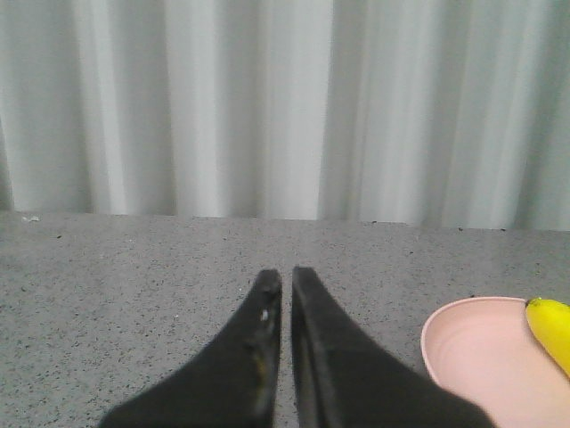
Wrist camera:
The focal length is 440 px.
How far apart sideways are the gripper tips and the banana seen at (553, 330), and in what direction? A rough figure will do. Write numbers in words.
right by nine inches
Depth of the banana seen at (553, 330) from the viewer? A rough figure will do. Write numbers in words.
fifteen inches
Vertical offset of the banana seen at (553, 330) w.r.t. gripper axis, gripper frame. A rough figure will do. Write numbers in words.
down by six inches
